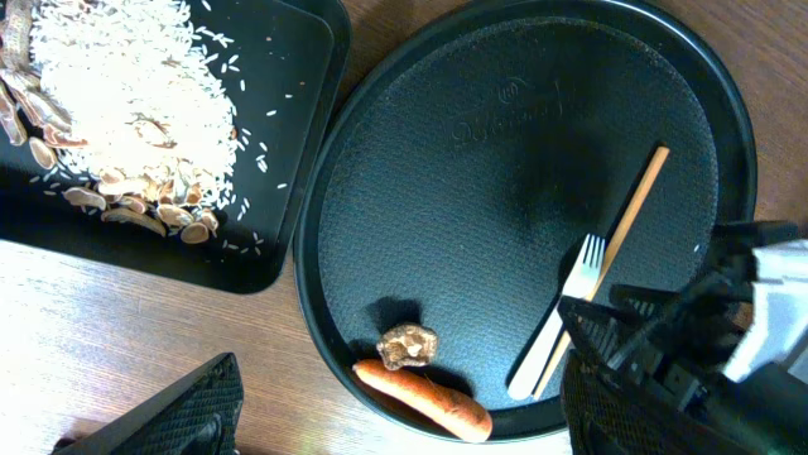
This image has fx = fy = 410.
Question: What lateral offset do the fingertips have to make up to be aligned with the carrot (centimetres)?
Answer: 2.8 cm right.

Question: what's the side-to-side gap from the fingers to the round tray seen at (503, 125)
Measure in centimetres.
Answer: Should be 7.0 cm right.

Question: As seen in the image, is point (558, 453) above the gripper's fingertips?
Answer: No.

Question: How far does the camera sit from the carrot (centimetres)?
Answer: Looks like 33.2 cm.

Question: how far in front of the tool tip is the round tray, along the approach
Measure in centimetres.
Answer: 22.4 cm more.

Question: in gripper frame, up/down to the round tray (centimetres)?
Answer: Offset is 0.9 cm up.

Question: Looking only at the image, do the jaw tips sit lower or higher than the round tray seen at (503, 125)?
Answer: In the image, the jaw tips appear lower than the round tray seen at (503, 125).

